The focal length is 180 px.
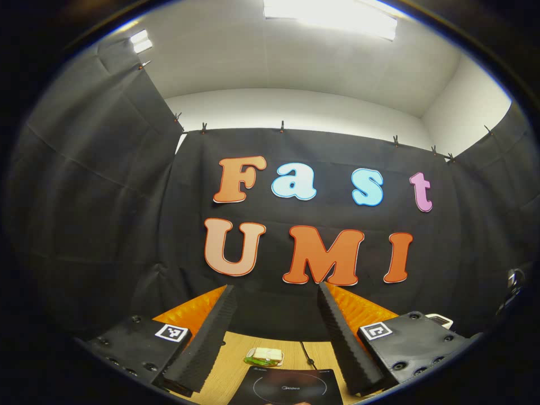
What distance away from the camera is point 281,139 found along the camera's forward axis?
96.0 cm

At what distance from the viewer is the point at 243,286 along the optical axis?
2.240 ft

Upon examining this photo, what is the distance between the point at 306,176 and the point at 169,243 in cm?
76.4

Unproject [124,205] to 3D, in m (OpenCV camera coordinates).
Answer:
(-0.609, 0.013, 0.558)

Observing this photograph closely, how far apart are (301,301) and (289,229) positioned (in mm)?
360

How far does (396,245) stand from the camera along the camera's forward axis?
624mm

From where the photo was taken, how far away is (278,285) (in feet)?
2.182

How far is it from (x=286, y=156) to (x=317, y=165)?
17.3cm

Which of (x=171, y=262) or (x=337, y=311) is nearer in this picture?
(x=337, y=311)

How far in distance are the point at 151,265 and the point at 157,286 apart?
0.402 ft

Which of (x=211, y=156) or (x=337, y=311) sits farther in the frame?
(x=211, y=156)

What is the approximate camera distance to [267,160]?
90.1 cm

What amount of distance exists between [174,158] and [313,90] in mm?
1847

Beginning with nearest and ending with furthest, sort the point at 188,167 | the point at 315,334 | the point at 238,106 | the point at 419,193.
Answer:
the point at 315,334 < the point at 419,193 < the point at 188,167 < the point at 238,106

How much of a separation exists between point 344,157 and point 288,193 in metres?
0.379

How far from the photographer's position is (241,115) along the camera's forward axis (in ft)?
5.185

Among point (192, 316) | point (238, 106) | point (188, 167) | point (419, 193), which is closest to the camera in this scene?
point (192, 316)

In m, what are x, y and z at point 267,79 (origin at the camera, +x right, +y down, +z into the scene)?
(-0.035, -1.664, 1.623)

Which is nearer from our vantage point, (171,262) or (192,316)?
(192,316)

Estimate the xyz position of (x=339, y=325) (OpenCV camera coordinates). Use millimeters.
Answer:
(39, 79, 71)

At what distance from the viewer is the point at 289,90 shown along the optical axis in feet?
5.662

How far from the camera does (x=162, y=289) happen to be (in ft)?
2.092

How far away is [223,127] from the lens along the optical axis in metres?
1.150
